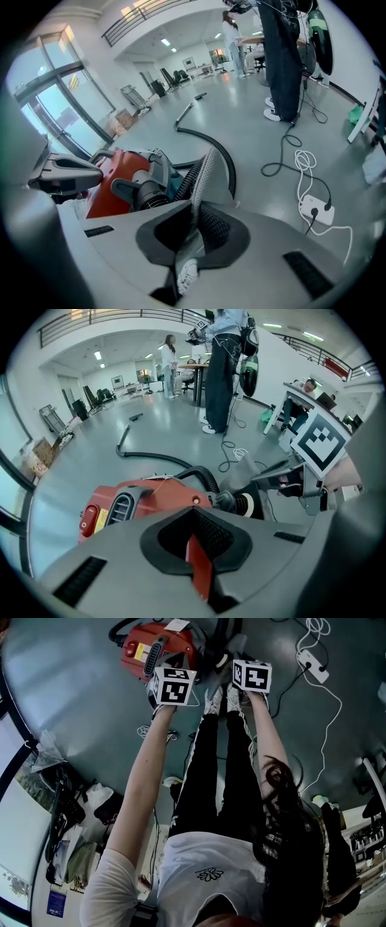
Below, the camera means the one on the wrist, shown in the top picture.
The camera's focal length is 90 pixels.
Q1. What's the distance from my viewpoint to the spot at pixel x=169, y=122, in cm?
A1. Around 122.0 centimeters.

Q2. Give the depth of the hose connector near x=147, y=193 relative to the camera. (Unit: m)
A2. Around 0.131 meters.

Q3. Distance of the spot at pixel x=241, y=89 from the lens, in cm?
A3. Around 116.4 centimeters.

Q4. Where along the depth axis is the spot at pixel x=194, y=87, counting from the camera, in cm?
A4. Around 216.3 centimeters.

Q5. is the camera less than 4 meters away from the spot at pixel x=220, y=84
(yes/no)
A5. Yes.

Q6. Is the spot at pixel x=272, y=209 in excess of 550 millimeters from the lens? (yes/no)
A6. No.

